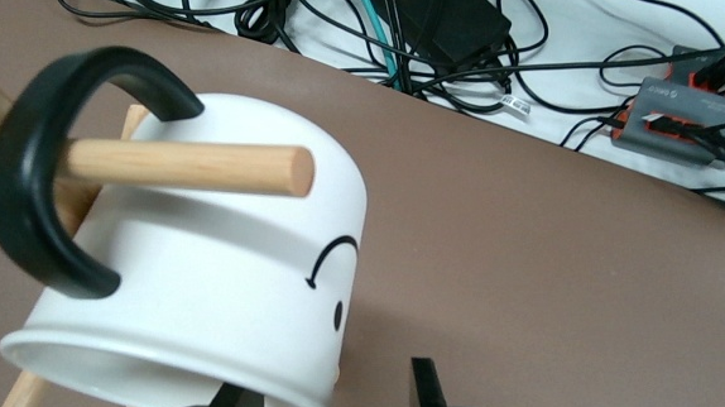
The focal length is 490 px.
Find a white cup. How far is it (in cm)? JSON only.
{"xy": [233, 292], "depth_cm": 12.1}
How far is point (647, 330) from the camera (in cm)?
42.1
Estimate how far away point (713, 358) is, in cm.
41.6
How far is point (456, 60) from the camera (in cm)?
47.7
